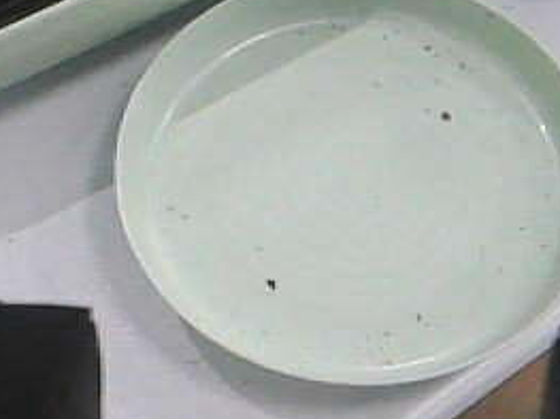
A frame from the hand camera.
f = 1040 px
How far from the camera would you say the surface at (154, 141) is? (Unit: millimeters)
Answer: 413 millimeters
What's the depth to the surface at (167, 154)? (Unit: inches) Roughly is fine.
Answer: 16 inches
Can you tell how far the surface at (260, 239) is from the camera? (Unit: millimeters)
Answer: 395 millimeters
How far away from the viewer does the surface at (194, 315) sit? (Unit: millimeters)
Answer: 369 millimeters
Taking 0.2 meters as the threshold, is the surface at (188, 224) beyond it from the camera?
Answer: Yes
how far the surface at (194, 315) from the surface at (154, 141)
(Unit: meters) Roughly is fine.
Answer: 0.08 meters
